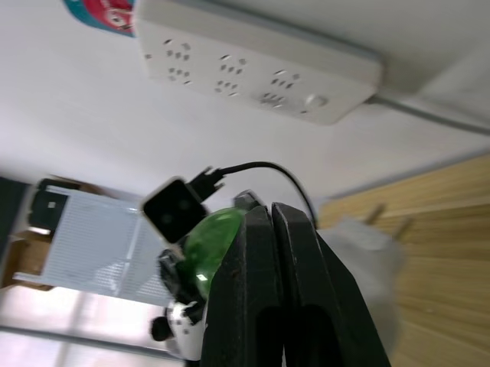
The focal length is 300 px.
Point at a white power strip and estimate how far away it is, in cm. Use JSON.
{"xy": [253, 64], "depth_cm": 21.7}
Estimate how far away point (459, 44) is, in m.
0.20
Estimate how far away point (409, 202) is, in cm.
42.0
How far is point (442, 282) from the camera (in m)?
0.33
